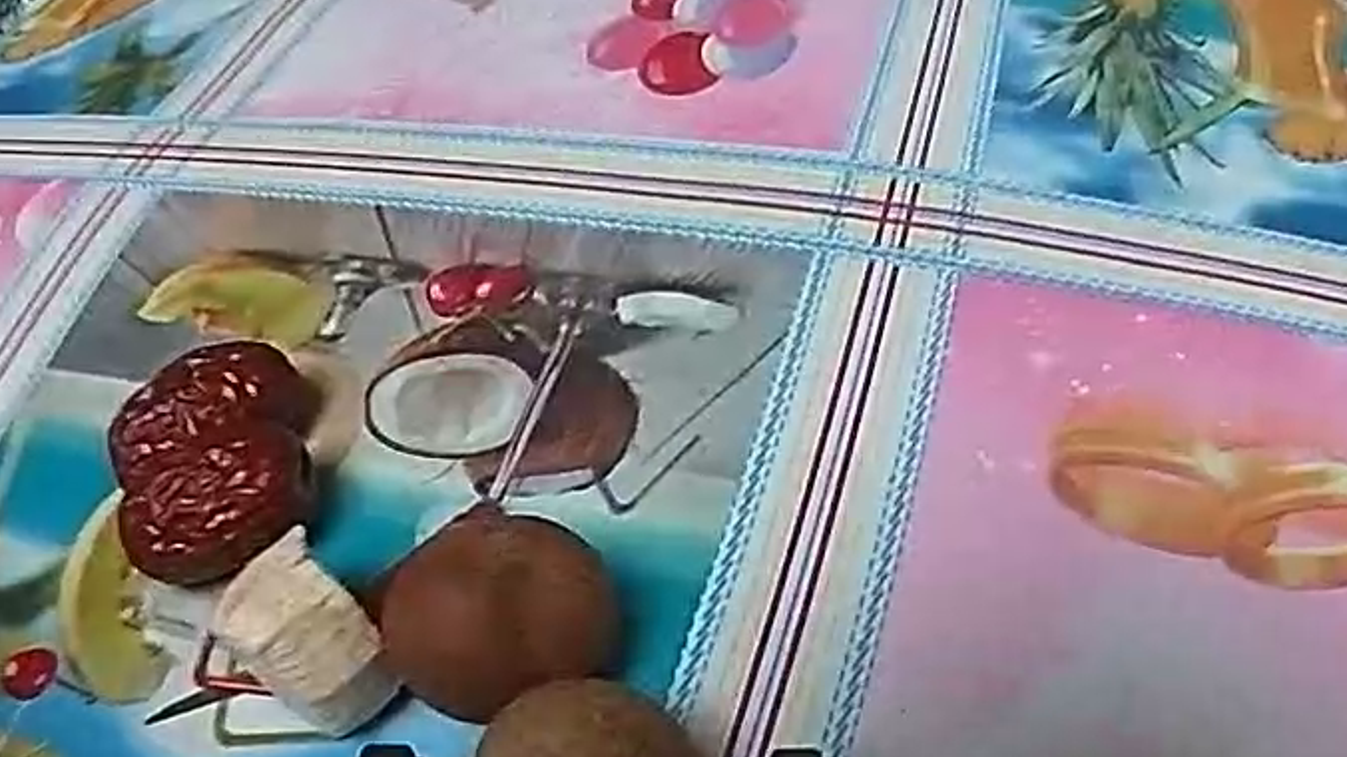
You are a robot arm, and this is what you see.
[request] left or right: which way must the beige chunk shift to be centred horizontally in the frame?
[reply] right
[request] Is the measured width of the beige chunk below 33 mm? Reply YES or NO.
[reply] YES
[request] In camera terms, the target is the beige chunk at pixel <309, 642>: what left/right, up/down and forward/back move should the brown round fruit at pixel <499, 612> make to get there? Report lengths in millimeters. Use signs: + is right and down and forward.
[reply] -22, 4, 3
